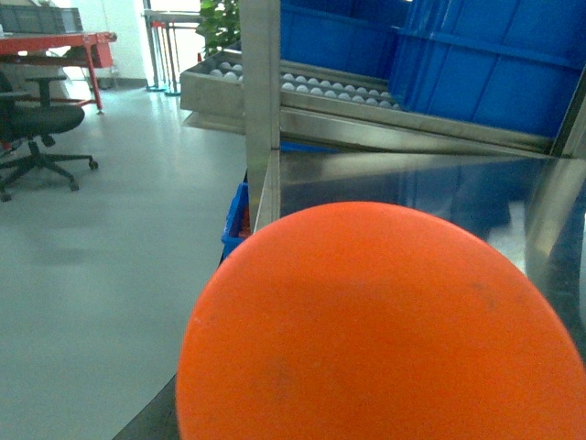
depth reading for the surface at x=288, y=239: 7.3 centimetres
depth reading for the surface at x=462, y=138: 77.2 centimetres
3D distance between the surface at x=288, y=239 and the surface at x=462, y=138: 80.0 centimetres
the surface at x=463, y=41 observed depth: 71.3 centimetres
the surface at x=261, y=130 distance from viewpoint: 70.2 centimetres
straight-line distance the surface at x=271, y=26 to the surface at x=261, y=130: 17.9 centimetres
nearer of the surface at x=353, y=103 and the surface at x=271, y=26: the surface at x=271, y=26
